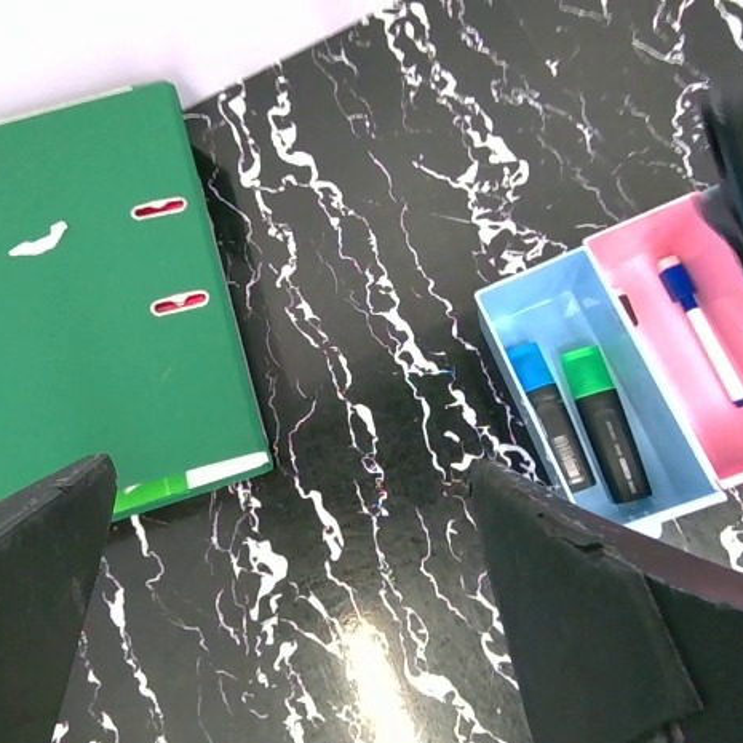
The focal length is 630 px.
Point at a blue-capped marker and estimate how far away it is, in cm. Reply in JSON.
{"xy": [676, 280], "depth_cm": 42.5}
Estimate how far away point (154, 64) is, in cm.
52.3
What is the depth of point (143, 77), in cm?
53.0
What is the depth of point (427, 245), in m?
0.491
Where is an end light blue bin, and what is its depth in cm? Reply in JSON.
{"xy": [560, 304], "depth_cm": 44.9}
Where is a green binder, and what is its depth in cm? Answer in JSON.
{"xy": [31, 307], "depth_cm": 43.9}
